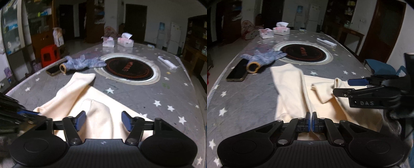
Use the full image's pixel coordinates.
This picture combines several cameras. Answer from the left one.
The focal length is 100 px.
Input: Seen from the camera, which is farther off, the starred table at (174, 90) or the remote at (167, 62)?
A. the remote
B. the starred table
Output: A.
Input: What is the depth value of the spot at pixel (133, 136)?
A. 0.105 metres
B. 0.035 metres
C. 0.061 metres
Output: C.
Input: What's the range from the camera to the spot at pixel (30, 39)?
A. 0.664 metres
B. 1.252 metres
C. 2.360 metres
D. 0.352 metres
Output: B.
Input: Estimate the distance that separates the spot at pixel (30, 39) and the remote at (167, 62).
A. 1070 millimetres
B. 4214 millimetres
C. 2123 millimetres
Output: C.
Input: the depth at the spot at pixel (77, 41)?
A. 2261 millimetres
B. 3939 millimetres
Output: B.
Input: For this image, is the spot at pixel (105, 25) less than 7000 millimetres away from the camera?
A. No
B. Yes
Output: B.
